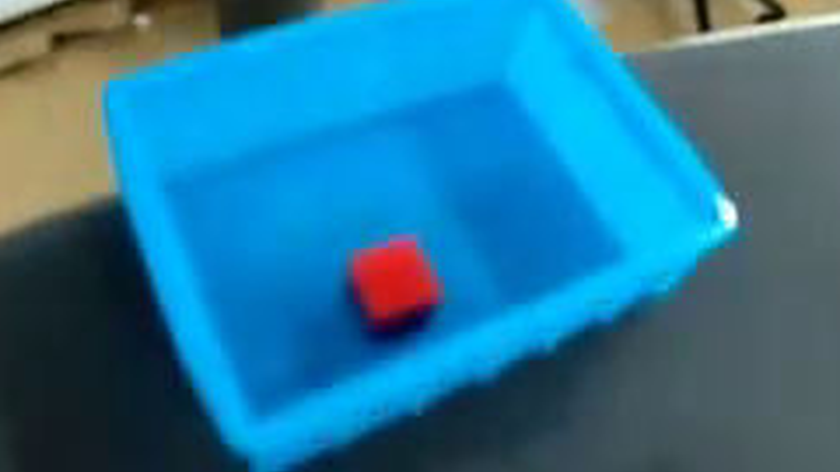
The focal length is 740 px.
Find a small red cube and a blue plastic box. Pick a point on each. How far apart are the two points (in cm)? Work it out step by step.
Small red cube: pixel (397, 284), depth ≈ 29.8 cm
Blue plastic box: pixel (467, 120), depth ≈ 38.3 cm
Gap across the image ≈ 9.4 cm
Depth gap = 38.3 - 29.8 = 8.5 cm
Total distance = √(gap across the image² + depth gap²) = √(9.4² + 8.5²) = 12.7 cm
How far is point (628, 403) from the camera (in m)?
0.34
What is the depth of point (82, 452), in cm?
25.7
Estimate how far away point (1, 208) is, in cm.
101.3
